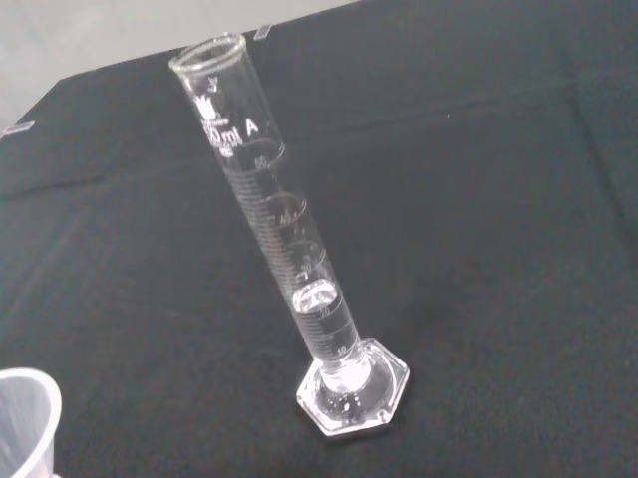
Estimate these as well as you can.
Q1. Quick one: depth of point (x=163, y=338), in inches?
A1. 16.0 in

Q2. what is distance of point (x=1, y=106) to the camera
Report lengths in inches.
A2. 53.6 in

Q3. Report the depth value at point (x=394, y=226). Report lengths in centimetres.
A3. 42.5 cm

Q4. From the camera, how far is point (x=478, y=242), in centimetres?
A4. 38.7 cm

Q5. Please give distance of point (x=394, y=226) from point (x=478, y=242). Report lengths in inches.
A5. 2.5 in

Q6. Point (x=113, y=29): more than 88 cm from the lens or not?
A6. yes

